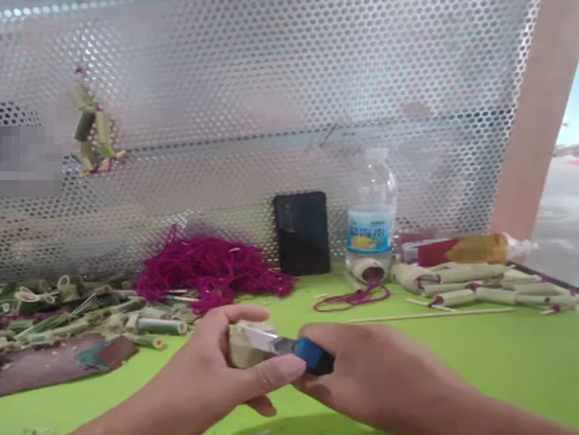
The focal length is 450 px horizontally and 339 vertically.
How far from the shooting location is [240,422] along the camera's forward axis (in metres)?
0.34

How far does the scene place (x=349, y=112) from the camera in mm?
743

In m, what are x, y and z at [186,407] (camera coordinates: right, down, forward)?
(-0.061, 0.153, 0.243)

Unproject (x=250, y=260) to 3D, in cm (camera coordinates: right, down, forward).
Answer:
(-5.8, 8.4, 66.7)

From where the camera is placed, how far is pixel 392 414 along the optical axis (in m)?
0.25

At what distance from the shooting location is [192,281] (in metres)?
0.62

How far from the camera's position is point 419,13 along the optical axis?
71.1 centimetres

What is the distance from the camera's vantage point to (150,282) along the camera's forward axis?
615mm

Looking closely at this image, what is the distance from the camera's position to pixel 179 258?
0.64 meters

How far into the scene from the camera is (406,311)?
1.921 feet

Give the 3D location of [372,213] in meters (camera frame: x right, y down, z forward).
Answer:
(0.116, -0.002, 0.703)

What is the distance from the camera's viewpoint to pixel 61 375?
1.381ft
